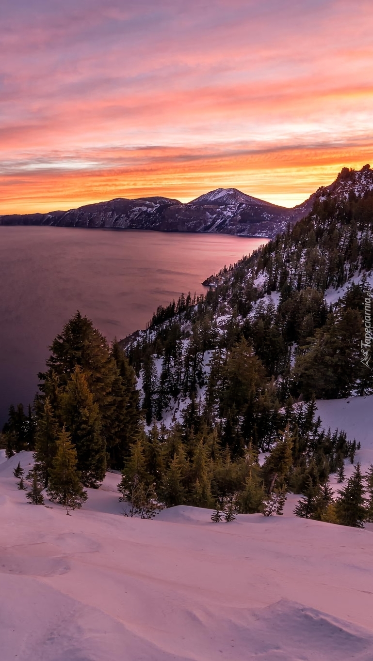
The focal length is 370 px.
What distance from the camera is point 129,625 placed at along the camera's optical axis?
648 cm

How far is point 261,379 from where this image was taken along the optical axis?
55.2m

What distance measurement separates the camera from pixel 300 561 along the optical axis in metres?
11.8

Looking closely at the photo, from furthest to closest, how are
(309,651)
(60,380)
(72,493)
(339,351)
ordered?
(339,351), (60,380), (72,493), (309,651)

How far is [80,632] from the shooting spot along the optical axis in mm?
6238

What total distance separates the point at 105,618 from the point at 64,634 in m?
0.71

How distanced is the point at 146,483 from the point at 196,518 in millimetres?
3976

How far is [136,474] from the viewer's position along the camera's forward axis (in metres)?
19.7

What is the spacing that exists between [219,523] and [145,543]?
4709mm

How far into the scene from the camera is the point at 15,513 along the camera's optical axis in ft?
48.0

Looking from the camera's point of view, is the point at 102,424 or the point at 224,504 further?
the point at 102,424

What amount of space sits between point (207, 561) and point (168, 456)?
15146 millimetres

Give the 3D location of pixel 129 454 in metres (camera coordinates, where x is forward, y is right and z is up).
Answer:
(33.38, -5.11, -11.19)

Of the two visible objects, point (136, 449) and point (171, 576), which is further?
point (136, 449)

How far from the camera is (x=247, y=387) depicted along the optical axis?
47812 mm

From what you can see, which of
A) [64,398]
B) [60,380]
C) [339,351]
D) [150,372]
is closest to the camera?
[64,398]

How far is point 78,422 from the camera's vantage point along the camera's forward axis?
74.4ft

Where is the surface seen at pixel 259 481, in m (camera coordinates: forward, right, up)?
(20.30, 3.99, -8.26)

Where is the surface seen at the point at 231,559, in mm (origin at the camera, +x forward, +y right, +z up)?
(11750, 1431, -7277)

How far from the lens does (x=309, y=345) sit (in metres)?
64.2

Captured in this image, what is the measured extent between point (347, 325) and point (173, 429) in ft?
105

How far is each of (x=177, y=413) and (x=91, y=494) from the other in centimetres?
4970

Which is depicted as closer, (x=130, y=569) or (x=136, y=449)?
(x=130, y=569)
